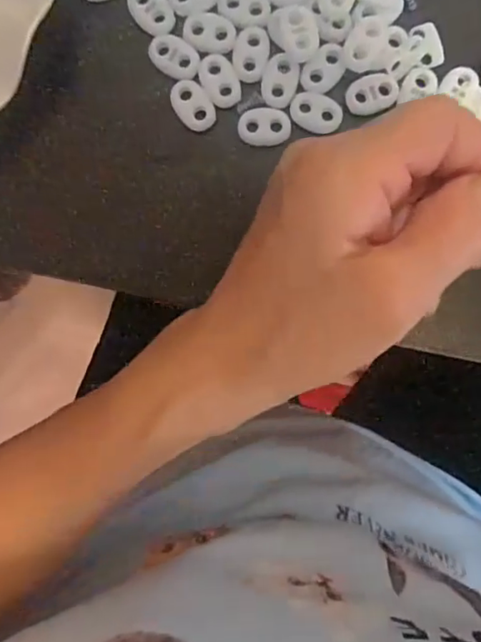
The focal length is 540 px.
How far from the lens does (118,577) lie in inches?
9.11

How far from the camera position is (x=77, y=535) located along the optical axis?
223 mm

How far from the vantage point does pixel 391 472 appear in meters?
0.328

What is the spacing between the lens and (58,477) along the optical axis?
222 mm

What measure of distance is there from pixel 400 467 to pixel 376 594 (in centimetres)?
12.0

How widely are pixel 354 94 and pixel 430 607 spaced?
0.222 metres

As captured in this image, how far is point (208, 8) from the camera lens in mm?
226

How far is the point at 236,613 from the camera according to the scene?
0.653ft

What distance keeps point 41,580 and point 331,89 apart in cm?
23.1

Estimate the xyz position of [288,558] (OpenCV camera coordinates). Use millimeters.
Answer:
(21, 106, 245)

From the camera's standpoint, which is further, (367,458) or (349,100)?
(367,458)

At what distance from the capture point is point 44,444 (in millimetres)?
223

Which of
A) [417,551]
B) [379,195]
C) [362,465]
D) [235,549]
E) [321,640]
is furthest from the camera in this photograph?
[362,465]

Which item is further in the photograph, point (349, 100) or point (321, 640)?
point (349, 100)

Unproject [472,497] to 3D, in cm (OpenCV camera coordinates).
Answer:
(16.4, 12.4, 38.7)

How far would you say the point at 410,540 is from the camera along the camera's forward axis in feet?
0.969

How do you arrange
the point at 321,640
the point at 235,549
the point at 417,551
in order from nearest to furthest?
the point at 321,640, the point at 235,549, the point at 417,551

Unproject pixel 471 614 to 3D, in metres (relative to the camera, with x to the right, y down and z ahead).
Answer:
(0.101, 0.128, 0.240)

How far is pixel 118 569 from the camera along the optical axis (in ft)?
0.762

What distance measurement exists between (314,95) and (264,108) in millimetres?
22

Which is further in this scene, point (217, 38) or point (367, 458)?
point (367, 458)

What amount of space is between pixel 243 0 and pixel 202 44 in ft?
0.082

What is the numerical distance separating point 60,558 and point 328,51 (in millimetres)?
234
